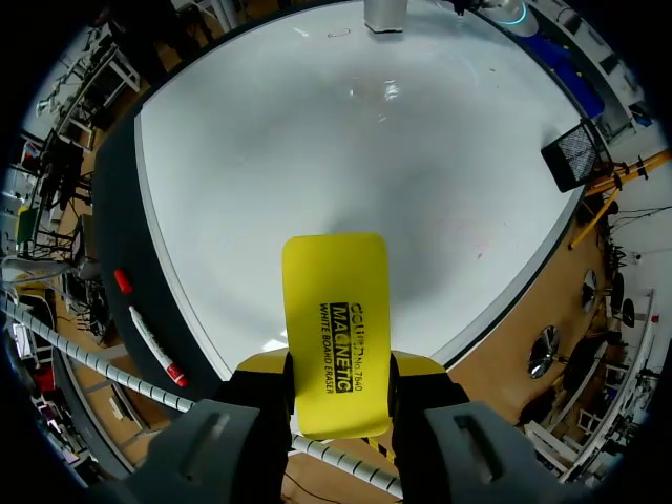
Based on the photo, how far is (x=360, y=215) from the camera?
0.187 meters

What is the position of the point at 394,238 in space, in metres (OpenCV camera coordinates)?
(0.045, -0.016, 0.186)

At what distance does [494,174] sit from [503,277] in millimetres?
112

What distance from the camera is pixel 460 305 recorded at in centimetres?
18.1

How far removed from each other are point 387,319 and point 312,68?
29.4cm

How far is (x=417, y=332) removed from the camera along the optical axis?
0.180m

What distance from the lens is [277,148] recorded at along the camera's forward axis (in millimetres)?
194

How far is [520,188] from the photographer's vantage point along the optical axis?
188 mm

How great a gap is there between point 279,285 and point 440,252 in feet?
0.473

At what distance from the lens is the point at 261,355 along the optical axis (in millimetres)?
89

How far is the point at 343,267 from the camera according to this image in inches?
3.66

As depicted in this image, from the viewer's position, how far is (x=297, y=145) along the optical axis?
194 millimetres

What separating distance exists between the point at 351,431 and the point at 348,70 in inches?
13.23

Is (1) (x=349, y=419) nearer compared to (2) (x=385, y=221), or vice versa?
(1) (x=349, y=419)

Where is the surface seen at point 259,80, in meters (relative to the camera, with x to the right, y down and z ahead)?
(-0.106, -0.229, 0.204)

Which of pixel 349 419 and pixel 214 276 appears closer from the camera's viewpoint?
pixel 349 419
